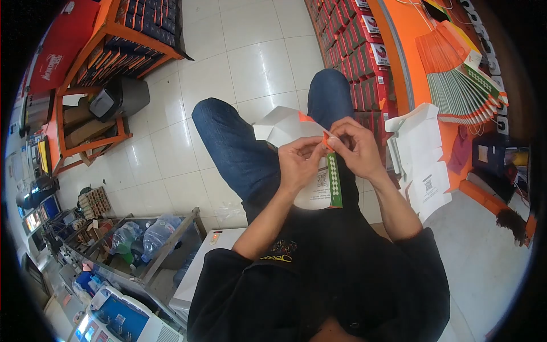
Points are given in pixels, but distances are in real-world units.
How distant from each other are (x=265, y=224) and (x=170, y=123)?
48.11 inches

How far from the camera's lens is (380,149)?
1.640ft

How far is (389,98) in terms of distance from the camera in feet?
1.371

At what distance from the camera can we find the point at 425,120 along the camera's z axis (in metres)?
0.294

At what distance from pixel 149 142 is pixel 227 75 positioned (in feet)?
2.828

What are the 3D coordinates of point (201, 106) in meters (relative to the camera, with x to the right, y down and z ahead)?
(-0.216, -0.209, 0.467)

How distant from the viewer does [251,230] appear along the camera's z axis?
0.360m

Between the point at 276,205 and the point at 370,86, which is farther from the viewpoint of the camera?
the point at 370,86

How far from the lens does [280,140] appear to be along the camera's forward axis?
41.1 cm

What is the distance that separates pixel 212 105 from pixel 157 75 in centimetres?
104.8

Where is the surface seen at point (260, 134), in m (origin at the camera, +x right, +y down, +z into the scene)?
(-0.031, -0.093, 0.387)

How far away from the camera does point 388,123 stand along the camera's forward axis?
0.321 meters

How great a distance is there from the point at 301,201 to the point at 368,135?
0.658ft

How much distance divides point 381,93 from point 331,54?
18.25 inches

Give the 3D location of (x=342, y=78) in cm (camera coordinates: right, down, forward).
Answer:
(21.2, -29.9, 45.1)

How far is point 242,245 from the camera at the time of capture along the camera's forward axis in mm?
357

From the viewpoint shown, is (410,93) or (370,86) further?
(370,86)

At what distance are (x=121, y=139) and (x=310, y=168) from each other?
1.598 m

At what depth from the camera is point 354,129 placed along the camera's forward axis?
0.281 m

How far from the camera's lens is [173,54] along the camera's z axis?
843mm
